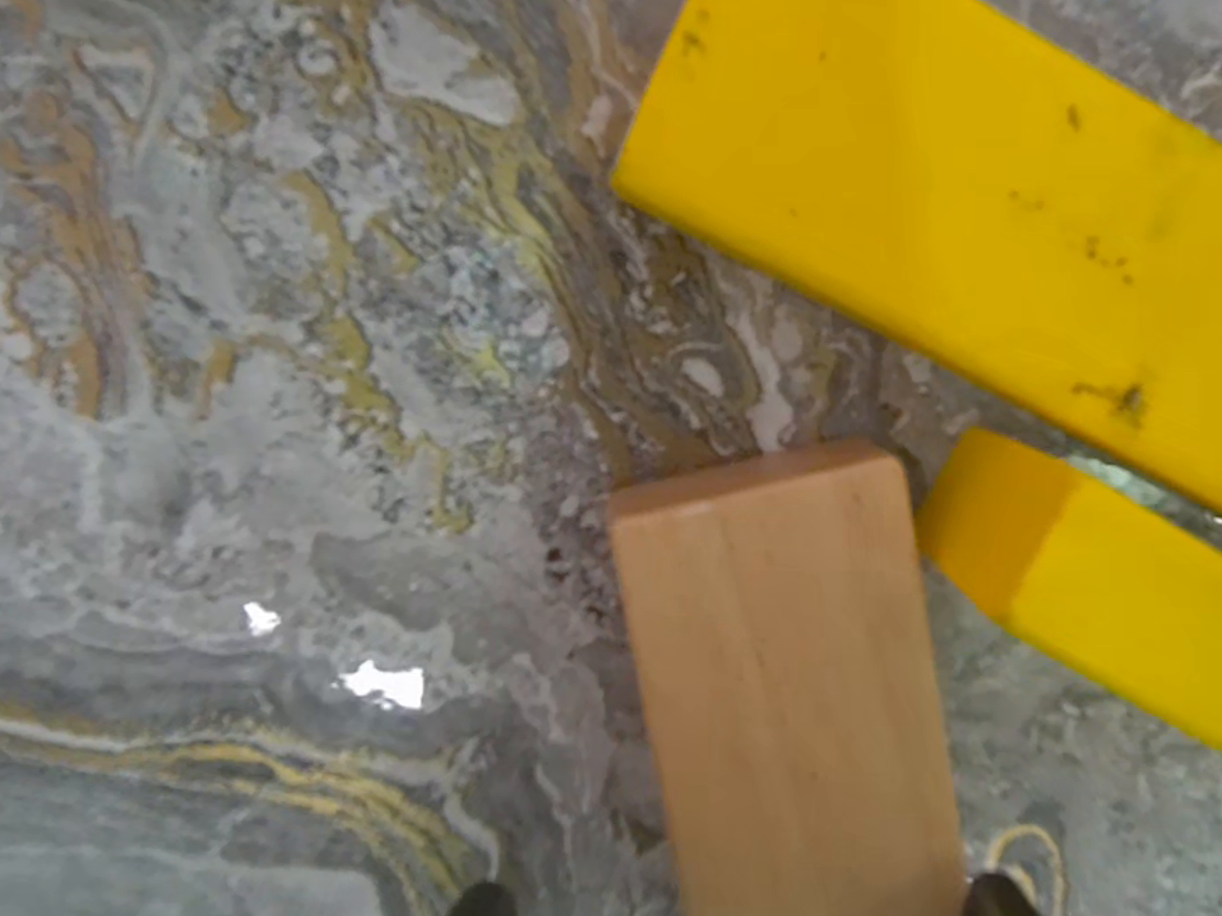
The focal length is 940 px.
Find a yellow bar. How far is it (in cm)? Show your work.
Location: (869, 138)
Endpoints: (994, 388), (1145, 100)
Size in pixels = √((1145 - 994)² + (388 - 100)²) = 325 px
Actual size ≈ 2.9 cm
Depth = focal length × actual size / size in pixels = 940 × 2.9 / 325 = 8.4 cm
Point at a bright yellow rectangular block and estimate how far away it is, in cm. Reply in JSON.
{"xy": [1074, 563], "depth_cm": 7.8}
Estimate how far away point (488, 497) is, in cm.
10.2
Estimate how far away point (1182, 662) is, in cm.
7.9
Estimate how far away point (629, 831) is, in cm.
10.8
